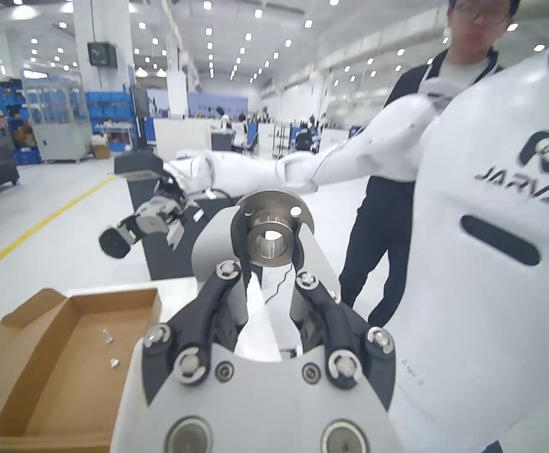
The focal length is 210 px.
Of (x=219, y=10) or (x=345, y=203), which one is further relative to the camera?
(x=219, y=10)

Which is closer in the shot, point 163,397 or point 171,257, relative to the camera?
point 163,397

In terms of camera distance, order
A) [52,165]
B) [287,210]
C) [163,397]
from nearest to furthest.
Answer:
[163,397], [287,210], [52,165]

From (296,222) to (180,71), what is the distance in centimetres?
801.3

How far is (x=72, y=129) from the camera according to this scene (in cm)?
418.0

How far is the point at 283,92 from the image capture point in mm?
6598

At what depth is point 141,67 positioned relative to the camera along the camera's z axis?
5.719 m

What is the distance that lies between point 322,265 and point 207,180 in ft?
1.420

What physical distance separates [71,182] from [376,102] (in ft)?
23.080

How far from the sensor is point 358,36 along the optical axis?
547.0 cm

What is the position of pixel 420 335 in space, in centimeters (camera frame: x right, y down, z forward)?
(21.4, 14.8, 27.3)

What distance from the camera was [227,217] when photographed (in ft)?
0.374

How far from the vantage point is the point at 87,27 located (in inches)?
142.96

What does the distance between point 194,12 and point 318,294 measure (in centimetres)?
831.9

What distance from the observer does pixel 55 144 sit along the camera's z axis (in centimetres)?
420.5

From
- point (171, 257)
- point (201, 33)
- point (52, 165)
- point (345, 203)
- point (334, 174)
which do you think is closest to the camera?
point (334, 174)

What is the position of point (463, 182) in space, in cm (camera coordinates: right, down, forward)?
(18.8, -4.4, 18.5)

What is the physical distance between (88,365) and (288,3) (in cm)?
790.4

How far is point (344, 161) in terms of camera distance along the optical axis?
447mm

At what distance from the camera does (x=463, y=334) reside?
214 mm

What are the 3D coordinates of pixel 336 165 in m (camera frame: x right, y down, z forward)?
(0.159, -0.145, 0.464)

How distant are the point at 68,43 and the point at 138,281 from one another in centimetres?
677.8

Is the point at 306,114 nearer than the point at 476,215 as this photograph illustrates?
No
